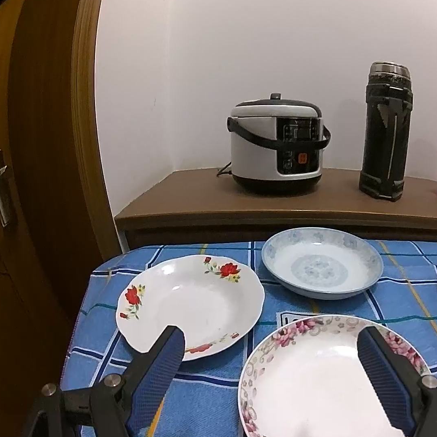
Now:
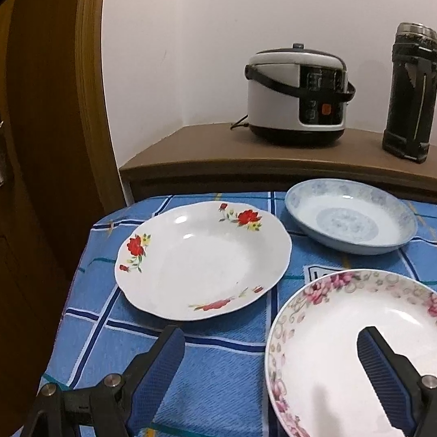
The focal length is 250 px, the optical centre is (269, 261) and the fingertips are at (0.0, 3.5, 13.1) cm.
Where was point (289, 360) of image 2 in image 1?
[259, 392]
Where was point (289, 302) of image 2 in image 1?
[259, 346]
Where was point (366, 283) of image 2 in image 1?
[329, 327]
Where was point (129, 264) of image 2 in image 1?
[127, 312]
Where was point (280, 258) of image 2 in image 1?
[254, 307]
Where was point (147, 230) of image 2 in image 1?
[142, 281]
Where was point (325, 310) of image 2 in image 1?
[292, 351]
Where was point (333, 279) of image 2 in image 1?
[298, 325]
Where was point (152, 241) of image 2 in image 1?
[146, 291]
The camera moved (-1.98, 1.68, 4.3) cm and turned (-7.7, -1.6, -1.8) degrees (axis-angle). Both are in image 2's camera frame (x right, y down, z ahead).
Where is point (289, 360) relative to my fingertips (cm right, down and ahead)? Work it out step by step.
Match in image 1: (259, 392)
Lens distortion: too large to triangulate
Depth ≈ 16.7 cm
Right of the camera ≈ 1.4 cm
Down from the camera ≈ 7.0 cm
Offset = (right, down, depth) - fingertips = (1.4, 7.0, 16.7) - (0.0, 3.5, 13.1) = (1.4, 3.5, 3.6) cm
Between the fingers? no
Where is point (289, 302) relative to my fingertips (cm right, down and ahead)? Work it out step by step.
Match in image 1: (259, 346)
Lens distortion: small
Corrected for the turn = (259, 346) rotated by (7.7, 1.6, 1.8) degrees = (264, 310)
Disparity in x = 264 - 289 = -25 px
Pixels from centre = 264 - 269 = -5 px
Depth = (focal length * move right - pixels from centre * move ahead) / disparity = (250 * (-1.98) - (-5) * 4.3) / (-25) = (-495 - (-21.5)) / (-25) = -473.5 / (-25) = 18.9 cm
Right of the camera = (x - centre x) * depth / focal length = (289 - 269) * 18.9 / 250 = 1.5 cm
Down from the camera = (y - centre y) * depth / focal length = (302 - 261) * 18.9 / 250 = 3.1 cm
Offset = (right, down, depth) - fingertips = (1.5, 3.1, 18.9) - (0.0, 3.5, 13.1) = (1.5, -0.4, 5.8) cm
Between the fingers? no
